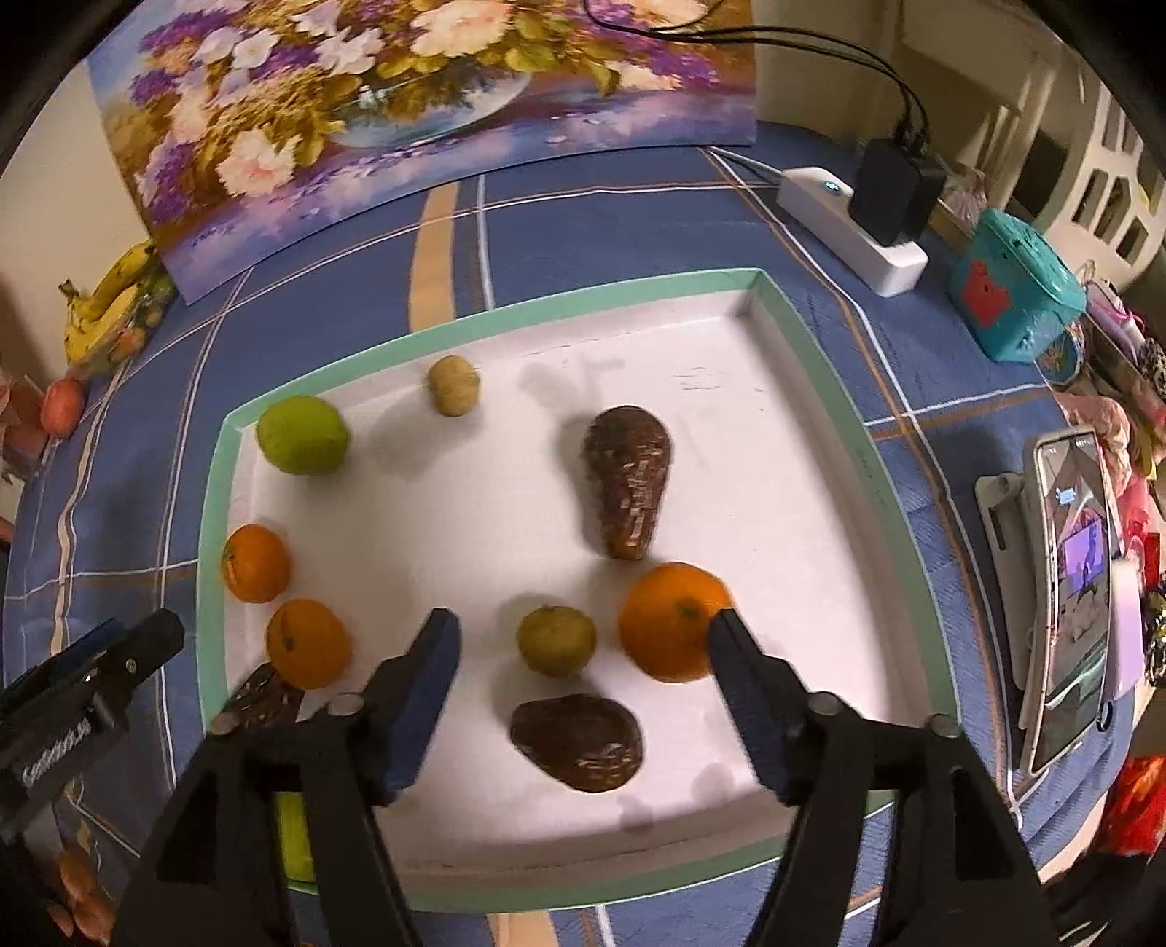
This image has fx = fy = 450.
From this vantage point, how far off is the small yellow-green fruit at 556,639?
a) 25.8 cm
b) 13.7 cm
b
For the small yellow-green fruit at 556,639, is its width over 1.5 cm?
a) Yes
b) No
a
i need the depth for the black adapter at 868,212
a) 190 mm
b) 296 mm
a
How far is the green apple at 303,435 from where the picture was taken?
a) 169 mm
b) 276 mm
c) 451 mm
a
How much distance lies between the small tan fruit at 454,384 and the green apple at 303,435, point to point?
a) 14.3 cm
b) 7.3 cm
b
